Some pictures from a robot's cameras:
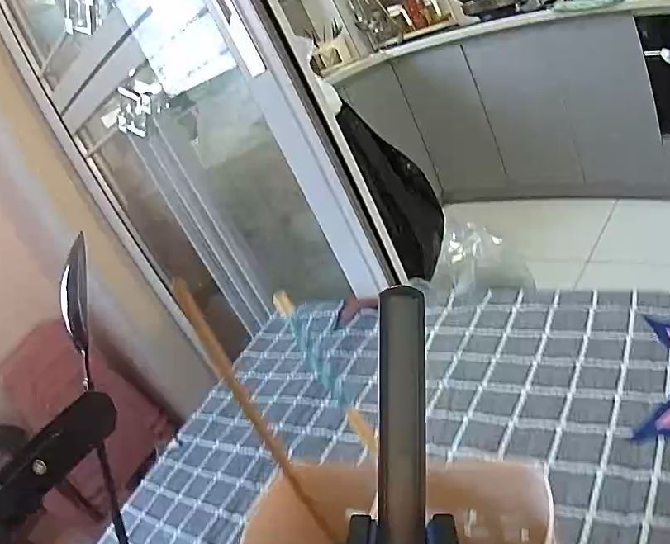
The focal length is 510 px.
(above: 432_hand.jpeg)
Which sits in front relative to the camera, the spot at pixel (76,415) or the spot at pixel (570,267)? The spot at pixel (76,415)
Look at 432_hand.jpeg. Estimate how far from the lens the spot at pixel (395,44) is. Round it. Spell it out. Two hundred thirteen centimetres
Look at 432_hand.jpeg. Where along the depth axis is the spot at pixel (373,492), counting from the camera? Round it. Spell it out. Twenty-five centimetres
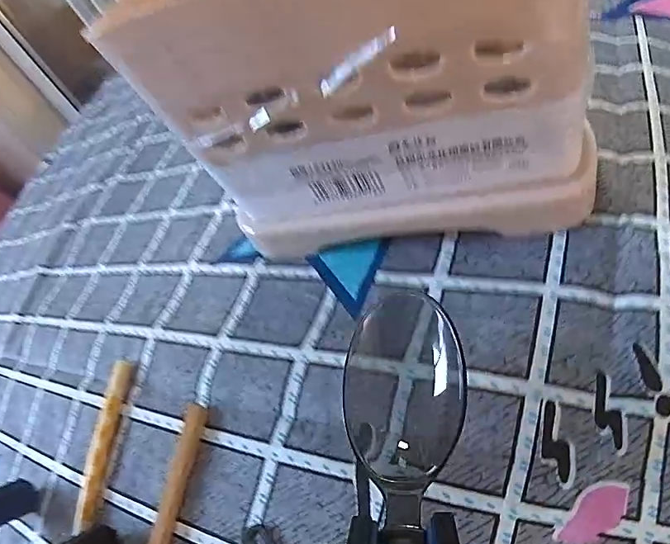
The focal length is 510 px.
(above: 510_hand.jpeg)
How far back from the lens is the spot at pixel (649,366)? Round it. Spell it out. Fourteen centimetres
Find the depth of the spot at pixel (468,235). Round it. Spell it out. Twenty centimetres
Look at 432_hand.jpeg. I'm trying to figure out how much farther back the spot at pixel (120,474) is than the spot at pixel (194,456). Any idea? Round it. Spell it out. Eighty-two centimetres
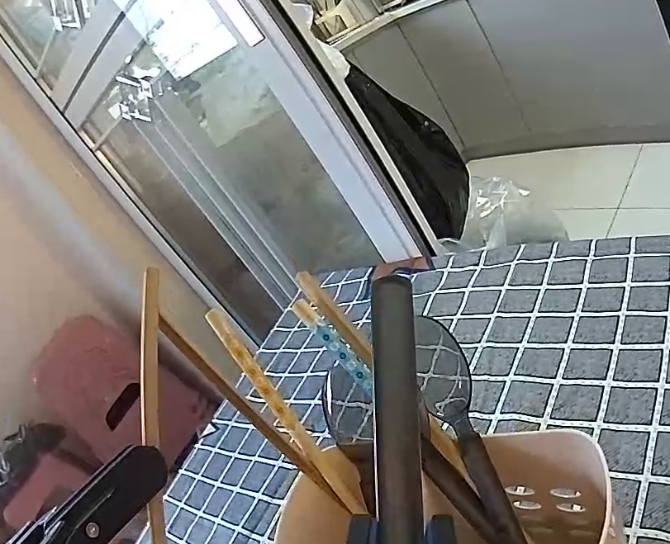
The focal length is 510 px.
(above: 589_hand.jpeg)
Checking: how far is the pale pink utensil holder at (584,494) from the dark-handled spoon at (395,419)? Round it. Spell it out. Fourteen centimetres
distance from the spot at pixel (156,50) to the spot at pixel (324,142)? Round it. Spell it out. Thirty centimetres
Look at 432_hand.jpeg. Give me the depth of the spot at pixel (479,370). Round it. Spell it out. Forty-seven centimetres
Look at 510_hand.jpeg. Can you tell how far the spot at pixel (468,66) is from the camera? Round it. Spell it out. Fourteen centimetres
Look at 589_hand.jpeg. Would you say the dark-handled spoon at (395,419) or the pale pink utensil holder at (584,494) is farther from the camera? The pale pink utensil holder
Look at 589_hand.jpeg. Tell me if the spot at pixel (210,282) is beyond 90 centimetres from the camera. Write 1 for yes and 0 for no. 1
